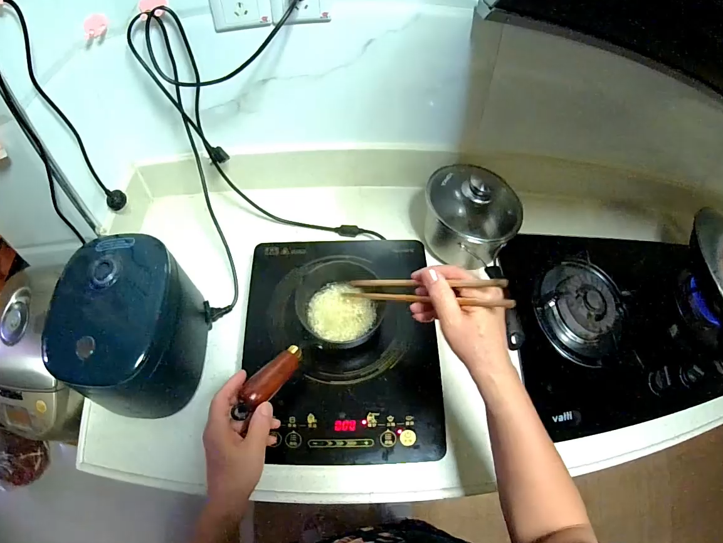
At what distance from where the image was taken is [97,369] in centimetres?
37.0

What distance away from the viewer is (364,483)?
473 millimetres

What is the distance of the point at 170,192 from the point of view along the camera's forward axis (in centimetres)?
72.9

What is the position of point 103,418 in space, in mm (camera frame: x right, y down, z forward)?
(-412, 237, 488)

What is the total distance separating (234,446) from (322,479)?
0.181m

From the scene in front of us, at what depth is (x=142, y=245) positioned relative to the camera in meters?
0.459

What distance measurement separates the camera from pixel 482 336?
36.0cm

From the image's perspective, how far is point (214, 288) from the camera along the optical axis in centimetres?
61.5

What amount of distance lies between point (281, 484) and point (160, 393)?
0.210 m

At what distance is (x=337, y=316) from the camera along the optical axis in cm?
53.9

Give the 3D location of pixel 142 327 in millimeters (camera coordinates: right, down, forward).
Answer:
(-260, 66, 404)

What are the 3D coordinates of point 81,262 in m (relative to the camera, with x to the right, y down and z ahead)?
(-0.385, -0.017, 0.433)

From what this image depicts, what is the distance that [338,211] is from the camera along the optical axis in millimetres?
718

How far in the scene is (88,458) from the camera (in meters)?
0.460
